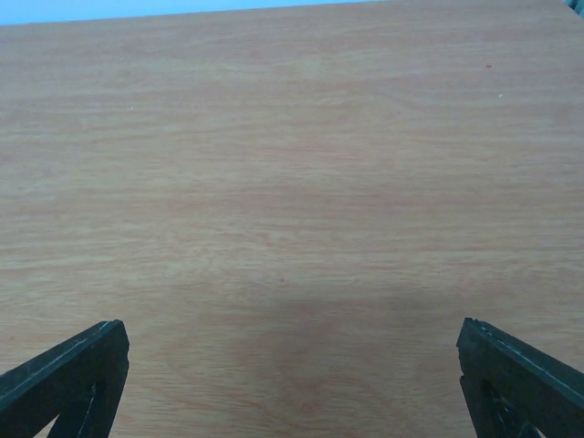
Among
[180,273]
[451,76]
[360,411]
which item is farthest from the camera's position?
[451,76]

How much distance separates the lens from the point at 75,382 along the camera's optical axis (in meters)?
0.073

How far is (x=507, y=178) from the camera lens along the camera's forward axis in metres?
0.210

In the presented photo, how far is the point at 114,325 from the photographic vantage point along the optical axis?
90mm

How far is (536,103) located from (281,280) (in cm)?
22.6

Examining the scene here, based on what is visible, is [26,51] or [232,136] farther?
[26,51]

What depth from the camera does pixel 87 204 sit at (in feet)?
0.702

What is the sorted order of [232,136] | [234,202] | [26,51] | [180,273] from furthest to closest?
[26,51], [232,136], [234,202], [180,273]

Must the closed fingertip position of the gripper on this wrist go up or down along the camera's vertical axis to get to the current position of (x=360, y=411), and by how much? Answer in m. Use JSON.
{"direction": "down", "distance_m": 0.042}

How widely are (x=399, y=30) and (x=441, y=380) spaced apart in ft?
1.011

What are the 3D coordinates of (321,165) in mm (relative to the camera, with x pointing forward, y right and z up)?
(225, 20, 32)

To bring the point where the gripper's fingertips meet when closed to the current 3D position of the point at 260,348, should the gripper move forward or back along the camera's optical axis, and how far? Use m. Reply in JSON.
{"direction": "forward", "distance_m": 0.060}

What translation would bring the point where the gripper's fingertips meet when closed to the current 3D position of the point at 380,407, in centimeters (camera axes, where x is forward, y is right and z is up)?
(4.3, 3.5, -4.1)

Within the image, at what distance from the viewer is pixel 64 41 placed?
356 mm

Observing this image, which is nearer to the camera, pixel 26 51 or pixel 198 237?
pixel 198 237

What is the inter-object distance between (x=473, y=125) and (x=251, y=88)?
16.5 centimetres

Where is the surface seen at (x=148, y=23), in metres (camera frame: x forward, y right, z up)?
(0.372, -0.148, 0.202)

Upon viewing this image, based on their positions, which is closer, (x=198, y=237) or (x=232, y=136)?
(x=198, y=237)

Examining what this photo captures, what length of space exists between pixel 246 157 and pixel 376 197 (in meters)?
0.087

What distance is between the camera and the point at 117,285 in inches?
7.04

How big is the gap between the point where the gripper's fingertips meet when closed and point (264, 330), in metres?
0.069

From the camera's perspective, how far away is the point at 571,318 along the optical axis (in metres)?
0.157

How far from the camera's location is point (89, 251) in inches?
7.58

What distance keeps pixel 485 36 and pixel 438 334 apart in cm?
28.8

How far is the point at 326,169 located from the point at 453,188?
0.075 metres

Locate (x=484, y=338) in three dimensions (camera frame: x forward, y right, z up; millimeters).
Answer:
(82, 45, -28)

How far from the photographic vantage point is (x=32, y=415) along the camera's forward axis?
6.2cm
